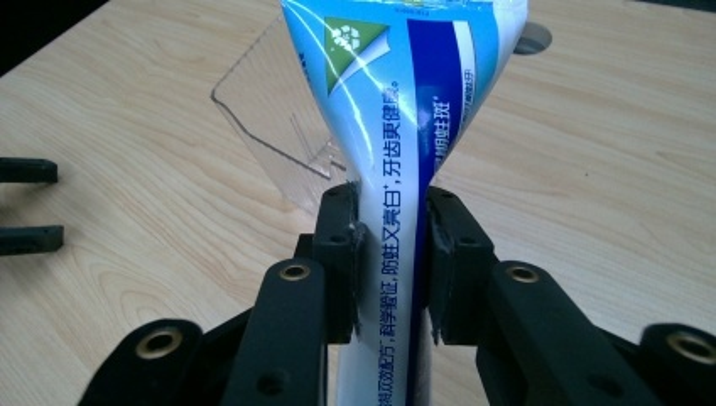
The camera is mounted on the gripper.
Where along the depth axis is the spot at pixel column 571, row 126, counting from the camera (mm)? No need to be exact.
281
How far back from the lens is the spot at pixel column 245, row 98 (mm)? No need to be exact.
224
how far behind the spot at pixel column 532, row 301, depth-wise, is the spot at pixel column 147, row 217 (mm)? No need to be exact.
241
